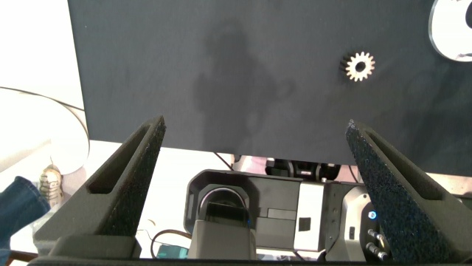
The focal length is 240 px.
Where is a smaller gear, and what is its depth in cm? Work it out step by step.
Location: (358, 63)
Opposite edges: (343, 70), (374, 63)
Apparent size = sqrt((374 - 343)**2 + (70 - 63)**2) = 32 px
Real size ~ 4.5 cm
Depth = focal length * real size / apparent size = 240 * 4.5 / 32 = 33.8 cm
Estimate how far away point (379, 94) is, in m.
0.39
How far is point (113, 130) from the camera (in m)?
0.41
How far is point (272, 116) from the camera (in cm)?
40.2
